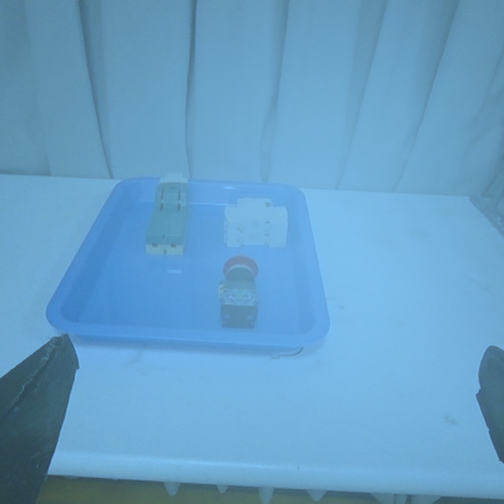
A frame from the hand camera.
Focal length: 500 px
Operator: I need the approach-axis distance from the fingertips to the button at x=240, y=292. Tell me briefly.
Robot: About 31.1 centimetres along the axis.
